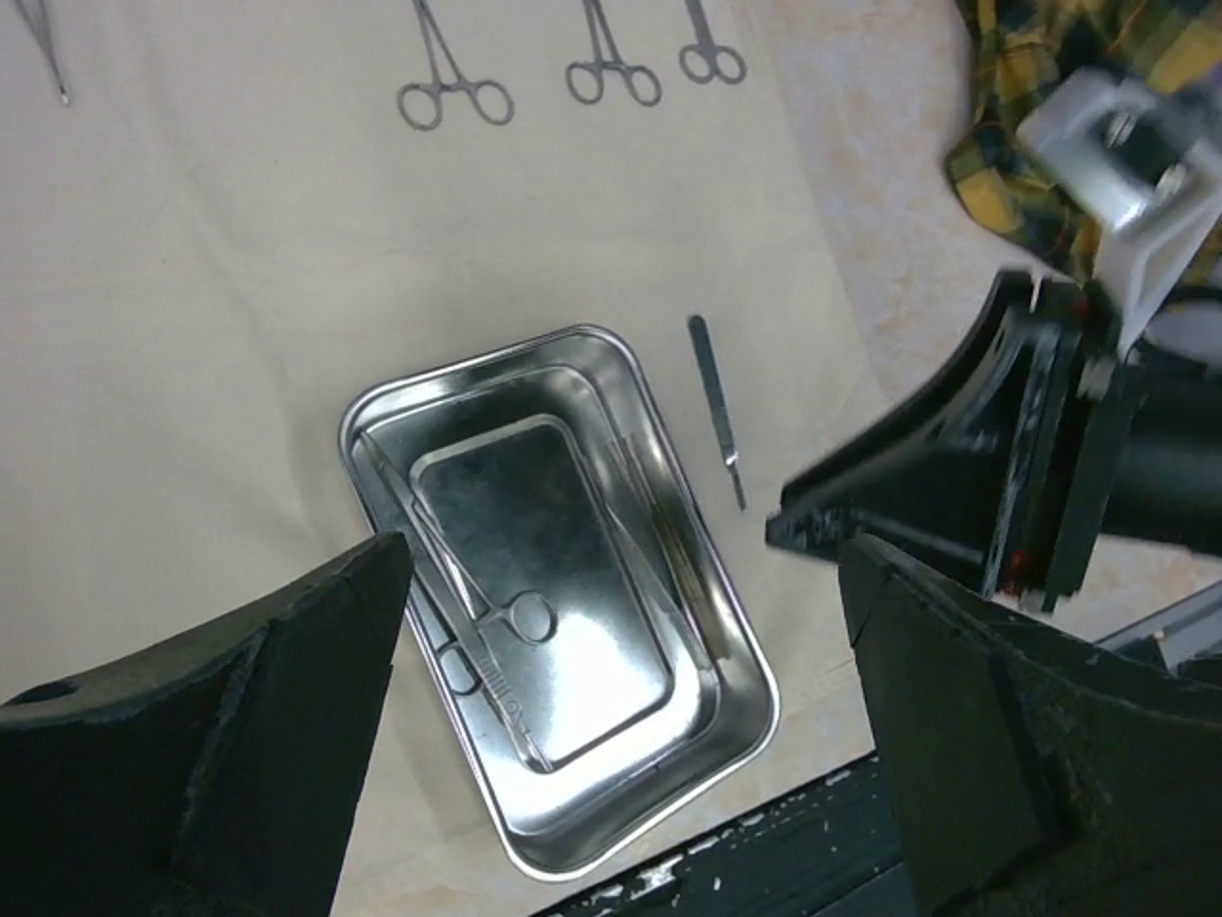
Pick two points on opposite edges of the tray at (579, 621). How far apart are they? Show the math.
Physical span ≈ 24.3 cm
Edge pixels: (467, 361), (662, 816)
Span in the image = √((662 − 467)² + (816 − 361)²) = 495 px
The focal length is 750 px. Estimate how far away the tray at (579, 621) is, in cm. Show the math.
Depth = focal length × physical span ÷ span in the image = 750 × 24.3 ÷ 495 = 36.8 cm
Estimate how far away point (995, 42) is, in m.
0.62
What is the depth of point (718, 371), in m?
0.47
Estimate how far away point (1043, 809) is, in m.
0.08
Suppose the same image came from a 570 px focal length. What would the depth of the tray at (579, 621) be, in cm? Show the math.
Depth = focal length × physical span ÷ span in the image = 570 × 24.3 ÷ 495 = 28.0 cm
